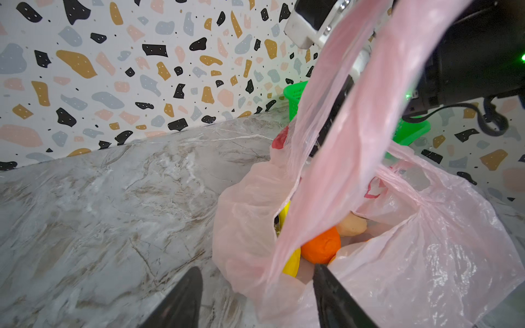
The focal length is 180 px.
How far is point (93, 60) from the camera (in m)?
0.406
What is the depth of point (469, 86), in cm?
13.5
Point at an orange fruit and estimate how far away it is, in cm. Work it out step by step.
Location: (320, 249)
Edge pixels: (306, 259), (340, 239)
Span in the image = √((340 − 306)² + (259 − 239)²) = 39 px
True span ≈ 6.3 cm
Distance = focal length × true span / span in the image = 180 × 6.3 / 39 = 29.1 cm
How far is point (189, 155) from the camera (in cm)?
48.9
